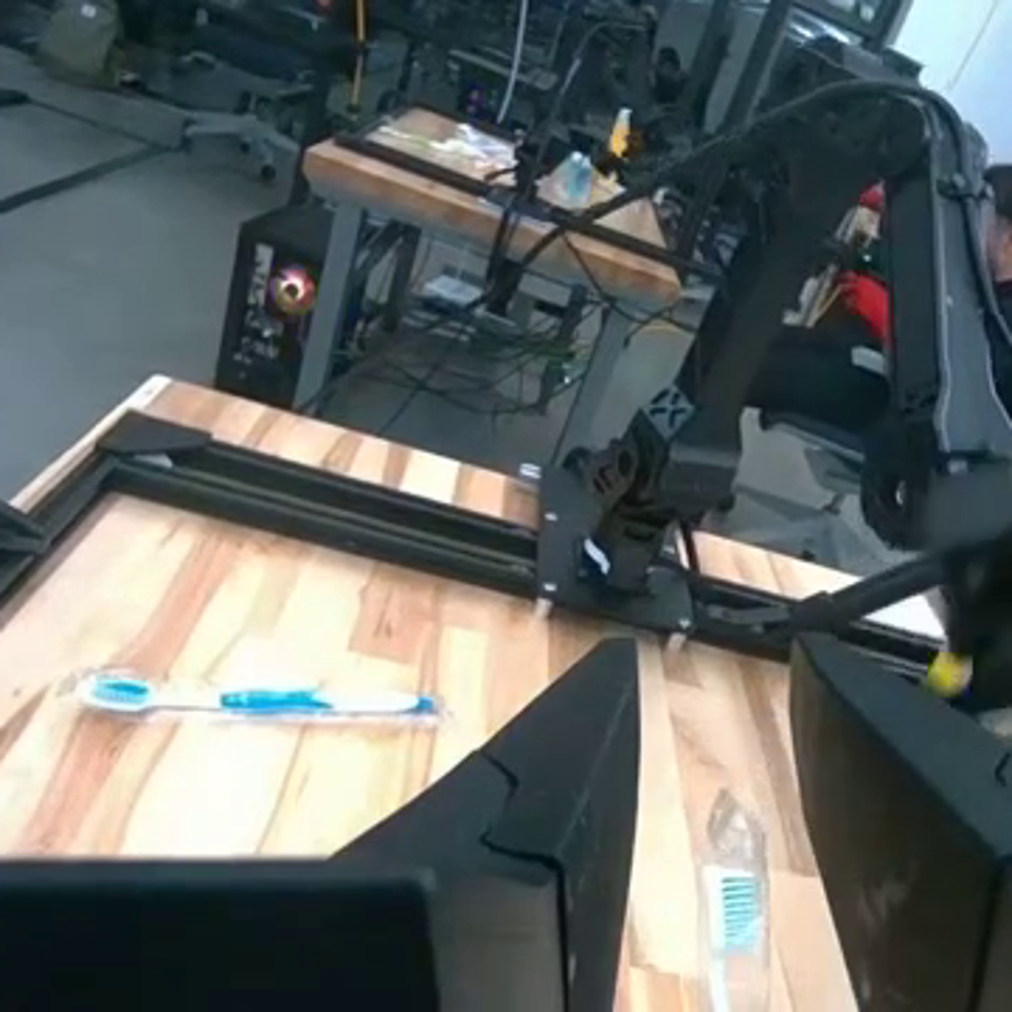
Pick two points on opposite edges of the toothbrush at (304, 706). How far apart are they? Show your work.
Actual span ≈ 18.9 cm
Edges: (77, 689), (435, 716)
Apparent span = √((435 − 77)² + (716 − 689)²) = 359 px
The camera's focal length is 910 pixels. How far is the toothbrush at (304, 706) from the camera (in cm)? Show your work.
Depth = focal length × actual span ÷ apparent span = 910 × 18.9 ÷ 359 = 47.9 cm
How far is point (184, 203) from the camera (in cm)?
369.5
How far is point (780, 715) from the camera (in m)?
0.676
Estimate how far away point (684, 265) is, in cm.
196.9
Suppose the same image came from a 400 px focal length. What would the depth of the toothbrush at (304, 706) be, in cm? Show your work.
Depth = focal length × actual span ÷ apparent span = 400 × 18.9 ÷ 359 = 21.1 cm
